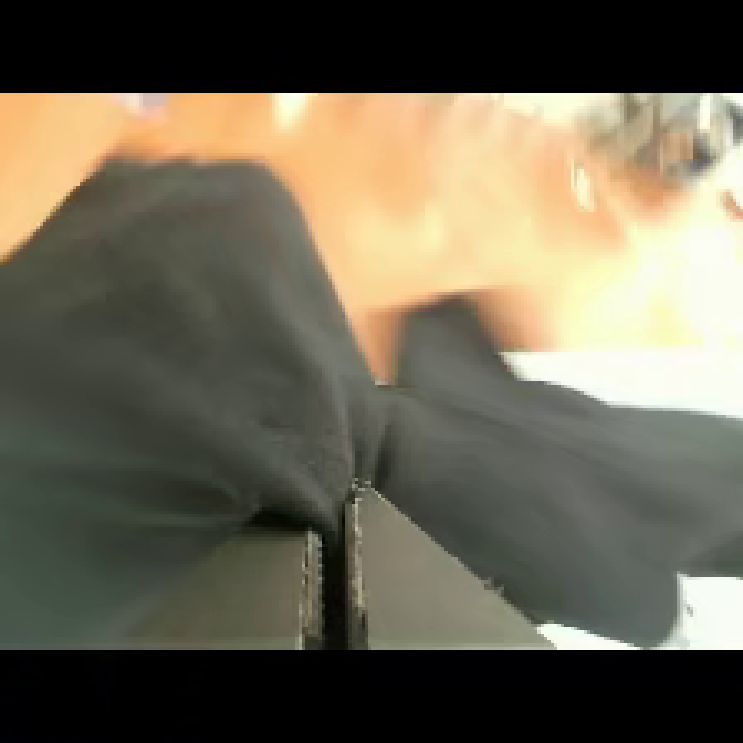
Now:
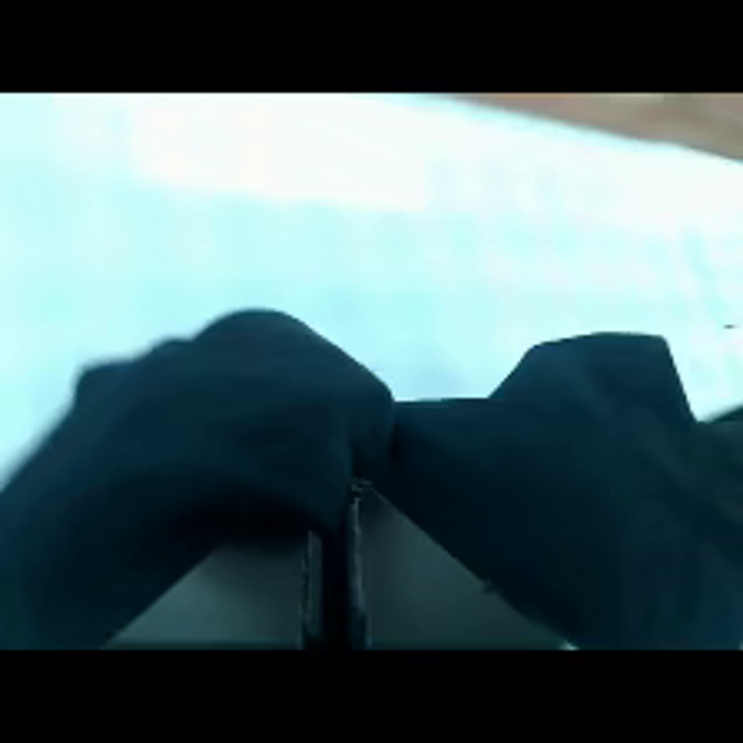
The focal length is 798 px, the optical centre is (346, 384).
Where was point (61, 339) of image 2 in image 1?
out of view
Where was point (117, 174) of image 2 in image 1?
out of view
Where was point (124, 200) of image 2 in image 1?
out of view
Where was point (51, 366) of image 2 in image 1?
out of view
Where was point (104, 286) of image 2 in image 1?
out of view
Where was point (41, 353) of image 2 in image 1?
out of view
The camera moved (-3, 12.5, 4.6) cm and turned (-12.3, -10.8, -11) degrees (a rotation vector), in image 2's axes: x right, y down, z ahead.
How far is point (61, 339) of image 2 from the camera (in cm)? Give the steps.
Same point in image 1: out of view, so can't triangulate
Depth ≈ 49.8 cm
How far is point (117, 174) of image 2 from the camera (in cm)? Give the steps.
Same point in image 1: out of view, so can't triangulate
Depth ≈ 56.9 cm
